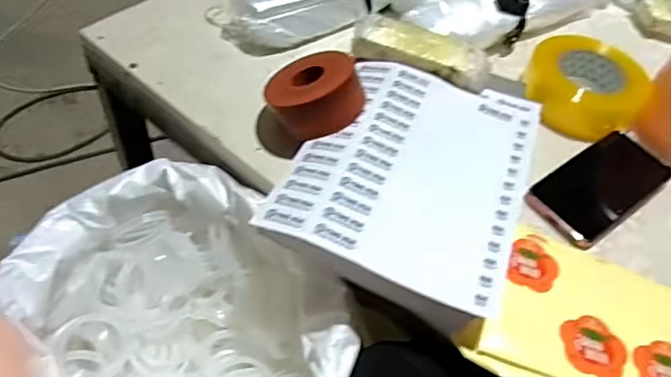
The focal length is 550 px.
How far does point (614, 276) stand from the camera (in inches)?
20.43

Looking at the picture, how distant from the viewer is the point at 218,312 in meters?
0.594

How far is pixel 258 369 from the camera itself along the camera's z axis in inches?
22.93

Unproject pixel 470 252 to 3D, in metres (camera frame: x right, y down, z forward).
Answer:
(0.116, 0.054, 0.483)

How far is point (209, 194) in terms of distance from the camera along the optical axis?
22.73 inches

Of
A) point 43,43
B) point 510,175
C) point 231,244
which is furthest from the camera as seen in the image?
point 43,43

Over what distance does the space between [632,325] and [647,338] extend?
0.014 meters

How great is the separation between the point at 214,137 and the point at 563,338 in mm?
382

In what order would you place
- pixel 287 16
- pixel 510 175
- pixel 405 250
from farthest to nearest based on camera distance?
pixel 287 16, pixel 510 175, pixel 405 250

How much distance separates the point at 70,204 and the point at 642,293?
21.72 inches

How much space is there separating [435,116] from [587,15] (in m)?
0.371

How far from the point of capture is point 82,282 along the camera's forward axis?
534 mm

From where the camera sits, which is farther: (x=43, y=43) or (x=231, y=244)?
(x=43, y=43)

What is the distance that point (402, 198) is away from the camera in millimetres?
507

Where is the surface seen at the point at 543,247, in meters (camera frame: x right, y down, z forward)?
(0.196, 0.054, 0.529)

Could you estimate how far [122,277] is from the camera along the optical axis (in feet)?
1.854

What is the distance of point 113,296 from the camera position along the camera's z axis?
560 mm

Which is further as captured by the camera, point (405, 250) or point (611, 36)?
point (611, 36)

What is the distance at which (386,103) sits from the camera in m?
0.573

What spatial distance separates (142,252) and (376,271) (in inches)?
10.19

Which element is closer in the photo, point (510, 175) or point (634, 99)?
point (510, 175)

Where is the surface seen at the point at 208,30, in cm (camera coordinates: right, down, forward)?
(-16.3, -20.4, 68.8)
